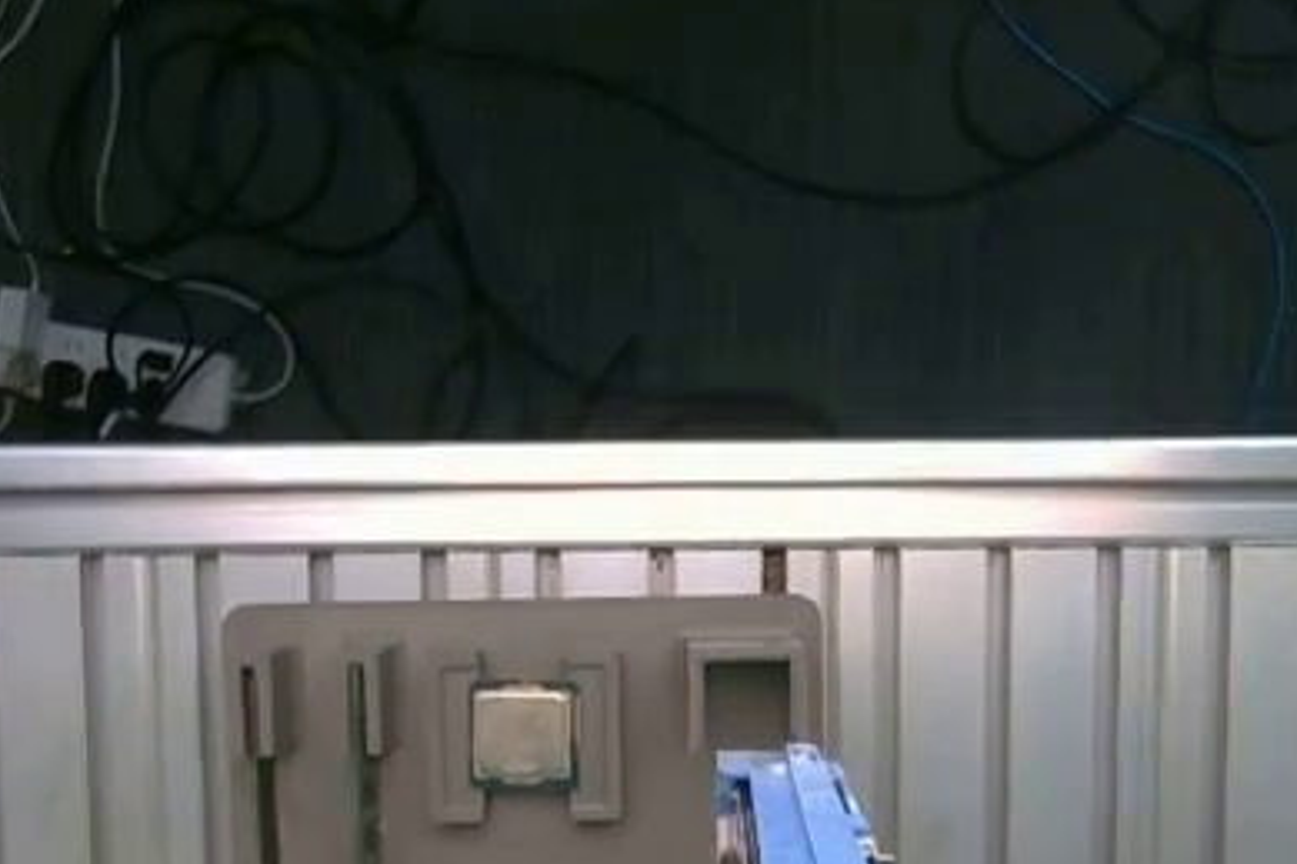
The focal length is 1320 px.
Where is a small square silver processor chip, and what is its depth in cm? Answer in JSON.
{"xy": [518, 718], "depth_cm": 44.5}
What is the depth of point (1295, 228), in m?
1.265
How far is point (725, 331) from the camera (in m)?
1.252
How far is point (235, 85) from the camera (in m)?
1.230
